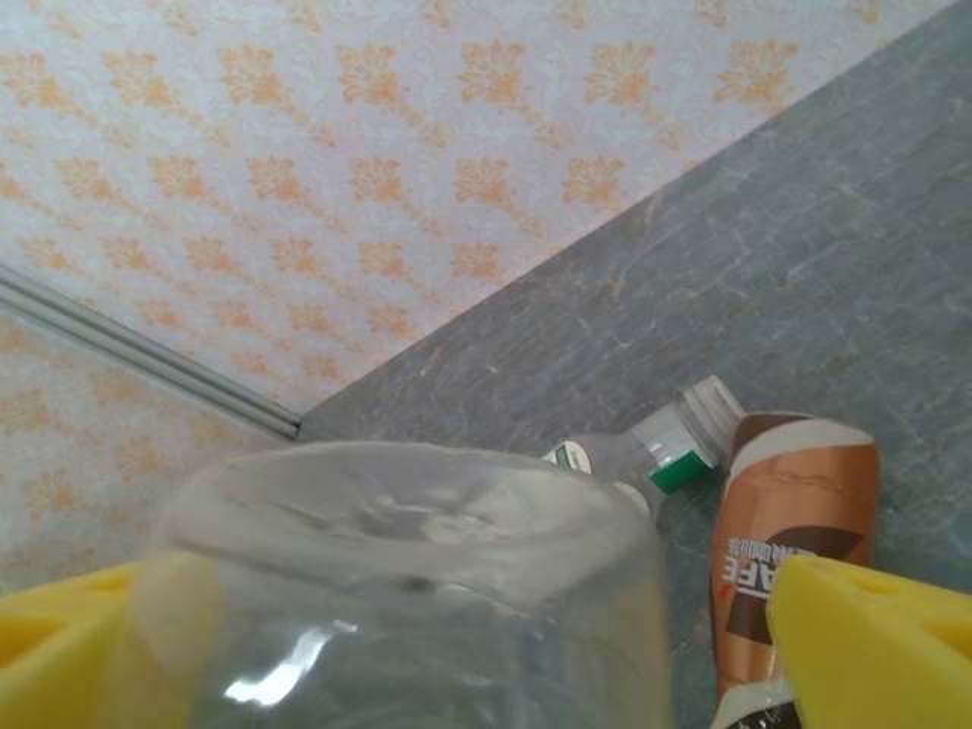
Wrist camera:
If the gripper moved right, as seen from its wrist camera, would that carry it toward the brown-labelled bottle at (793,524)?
Yes.

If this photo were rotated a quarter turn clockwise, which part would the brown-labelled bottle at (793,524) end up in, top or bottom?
Bottom.

